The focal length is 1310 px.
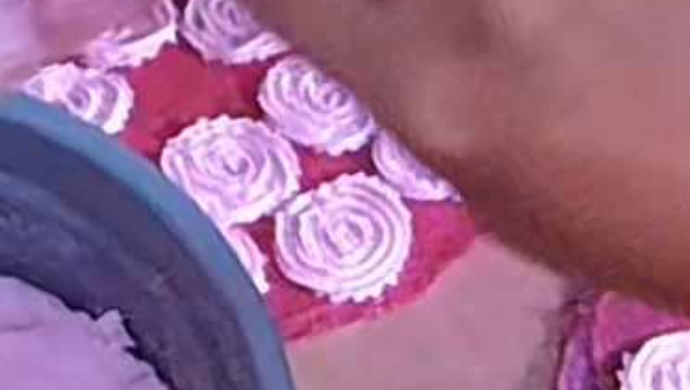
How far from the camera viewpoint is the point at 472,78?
214mm

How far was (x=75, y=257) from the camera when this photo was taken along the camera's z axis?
0.618m

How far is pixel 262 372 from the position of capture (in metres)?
0.510

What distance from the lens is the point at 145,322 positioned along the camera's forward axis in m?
0.605

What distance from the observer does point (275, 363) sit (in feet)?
1.686

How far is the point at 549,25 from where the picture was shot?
21.0 centimetres

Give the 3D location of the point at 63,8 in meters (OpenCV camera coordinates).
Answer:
(-0.059, -0.039, 0.278)

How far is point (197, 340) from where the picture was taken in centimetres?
55.9

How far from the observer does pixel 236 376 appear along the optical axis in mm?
529

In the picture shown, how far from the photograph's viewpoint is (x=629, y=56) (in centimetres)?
21.0

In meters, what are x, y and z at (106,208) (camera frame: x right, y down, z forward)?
(-0.104, 0.006, 0.584)
